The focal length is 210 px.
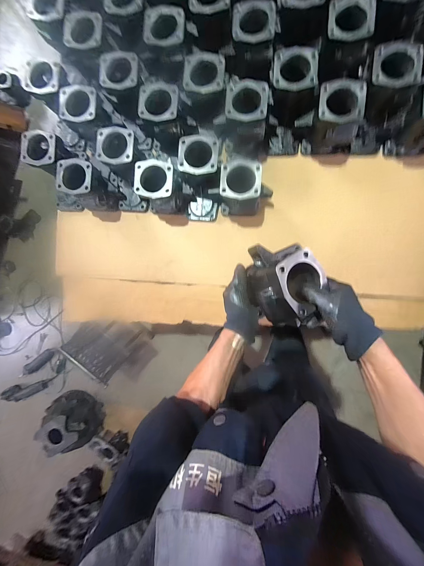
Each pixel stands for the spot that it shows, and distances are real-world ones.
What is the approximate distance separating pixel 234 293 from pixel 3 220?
166.9cm

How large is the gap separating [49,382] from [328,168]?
1.956 meters

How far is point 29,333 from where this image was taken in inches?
58.39

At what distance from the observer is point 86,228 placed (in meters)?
0.716

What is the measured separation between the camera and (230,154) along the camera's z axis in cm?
64.7

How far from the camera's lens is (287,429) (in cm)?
23.0

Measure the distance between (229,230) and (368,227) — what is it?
41.1cm

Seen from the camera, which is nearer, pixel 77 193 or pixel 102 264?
pixel 77 193

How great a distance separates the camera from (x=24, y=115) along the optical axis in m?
1.358

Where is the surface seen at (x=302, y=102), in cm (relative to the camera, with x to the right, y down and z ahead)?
(24.3, -48.5, 57.6)

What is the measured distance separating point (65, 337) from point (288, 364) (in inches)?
56.16

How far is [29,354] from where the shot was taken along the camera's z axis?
4.767 feet

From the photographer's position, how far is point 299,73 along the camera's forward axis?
536mm

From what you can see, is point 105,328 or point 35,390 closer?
point 105,328

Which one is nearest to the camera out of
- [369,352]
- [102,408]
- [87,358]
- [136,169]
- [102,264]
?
[369,352]

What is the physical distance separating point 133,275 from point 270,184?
0.523m

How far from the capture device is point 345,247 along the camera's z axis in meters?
0.643

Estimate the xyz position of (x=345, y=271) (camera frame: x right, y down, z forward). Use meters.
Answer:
(0.398, -0.034, 0.637)

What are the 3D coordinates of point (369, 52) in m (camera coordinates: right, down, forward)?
(0.383, -0.560, 0.520)

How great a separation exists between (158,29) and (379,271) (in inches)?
34.49

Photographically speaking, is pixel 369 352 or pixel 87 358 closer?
pixel 369 352

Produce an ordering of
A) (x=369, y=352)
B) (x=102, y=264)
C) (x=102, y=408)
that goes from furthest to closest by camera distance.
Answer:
(x=102, y=408) > (x=102, y=264) > (x=369, y=352)

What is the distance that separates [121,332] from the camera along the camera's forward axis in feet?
4.049
